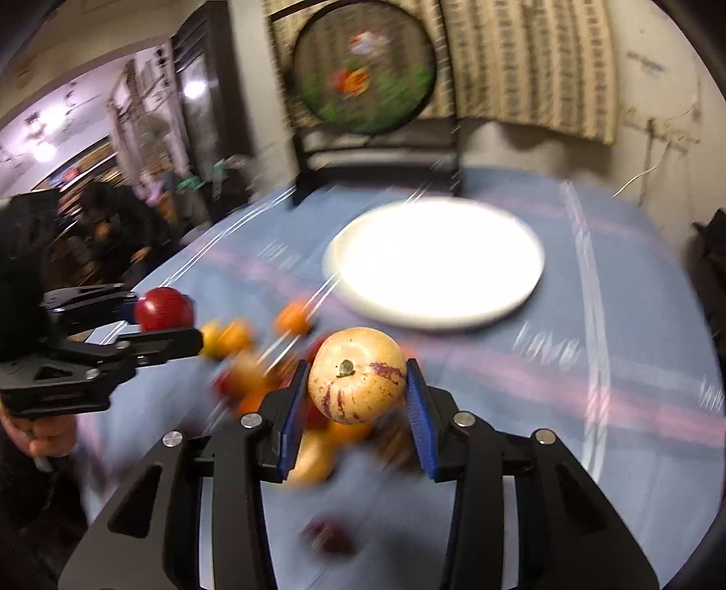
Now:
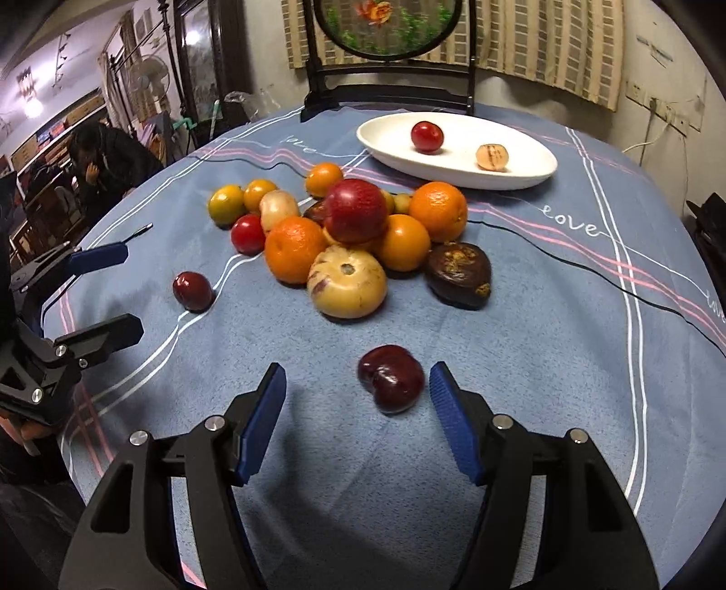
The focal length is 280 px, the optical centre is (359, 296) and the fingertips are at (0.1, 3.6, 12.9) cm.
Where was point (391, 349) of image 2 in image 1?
[332, 515]
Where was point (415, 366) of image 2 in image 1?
[349, 532]
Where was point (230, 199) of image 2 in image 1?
[211, 342]
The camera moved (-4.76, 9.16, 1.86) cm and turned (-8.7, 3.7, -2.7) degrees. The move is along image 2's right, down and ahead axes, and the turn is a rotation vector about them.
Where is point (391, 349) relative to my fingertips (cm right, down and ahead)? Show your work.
In image 1: (332, 515)
Lens distortion: too large to triangulate
Estimated depth ≈ 12.8 cm
Right of the camera = (x - centre x) × depth / focal length = (391 - 359) × 12.8 / 280 = 1.5 cm
Down from the camera = (y - centre y) × depth / focal length = (349 - 296) × 12.8 / 280 = 2.4 cm
Offset = (right, down, depth) - fingertips = (1.5, 2.4, 12.8) - (0.1, 3.6, 12.9) = (1.4, -1.2, -0.1) cm
If I closed now, would that point be between the fingertips? maybe
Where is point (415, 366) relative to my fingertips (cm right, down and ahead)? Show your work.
In image 1: (349, 532)
Lens distortion: too large to triangulate
Estimated depth ≈ 12.2 cm
Right of the camera ≈ 2.5 cm
Down from the camera ≈ 3.2 cm
Offset = (right, down, depth) - fingertips = (2.5, 3.2, 12.2) - (0.1, 3.6, 12.9) = (2.4, -0.4, -0.7) cm
If I closed now, would that point be between the fingertips? maybe
